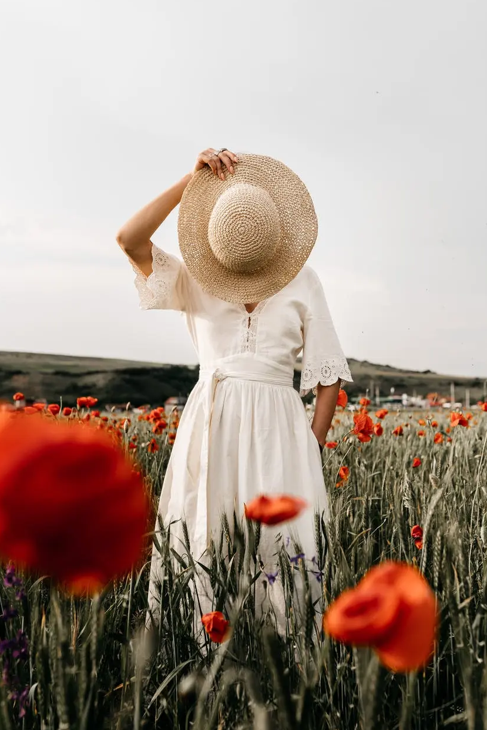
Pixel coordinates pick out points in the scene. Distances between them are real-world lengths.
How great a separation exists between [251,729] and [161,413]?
299 cm

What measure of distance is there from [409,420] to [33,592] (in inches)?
170

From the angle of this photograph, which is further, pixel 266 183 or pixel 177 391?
pixel 177 391

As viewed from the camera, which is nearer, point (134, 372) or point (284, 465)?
point (284, 465)

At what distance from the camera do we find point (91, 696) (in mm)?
507

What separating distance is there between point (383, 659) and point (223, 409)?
1.62 metres

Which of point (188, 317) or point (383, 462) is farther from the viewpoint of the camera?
point (383, 462)

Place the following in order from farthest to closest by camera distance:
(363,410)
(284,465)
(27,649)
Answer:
(363,410) > (284,465) > (27,649)

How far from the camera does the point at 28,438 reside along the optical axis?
0.32m

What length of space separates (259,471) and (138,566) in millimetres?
613

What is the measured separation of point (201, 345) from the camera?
2117 millimetres

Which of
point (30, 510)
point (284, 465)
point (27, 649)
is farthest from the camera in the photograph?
point (284, 465)

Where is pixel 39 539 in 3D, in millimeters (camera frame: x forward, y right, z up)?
(335, -119, -102)

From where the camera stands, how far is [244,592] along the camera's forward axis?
1.83 ft

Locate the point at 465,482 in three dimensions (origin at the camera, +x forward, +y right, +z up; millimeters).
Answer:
(2247, 868, -459)

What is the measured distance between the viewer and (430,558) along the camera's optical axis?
1281 mm

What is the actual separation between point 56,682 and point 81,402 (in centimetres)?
270

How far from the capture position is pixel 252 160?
2071 millimetres

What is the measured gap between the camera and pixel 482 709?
1.88ft

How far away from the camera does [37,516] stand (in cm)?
32

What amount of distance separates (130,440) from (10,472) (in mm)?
2777

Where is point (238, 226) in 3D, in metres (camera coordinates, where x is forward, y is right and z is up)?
(1.87, -0.02, 0.45)

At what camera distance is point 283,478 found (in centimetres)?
190
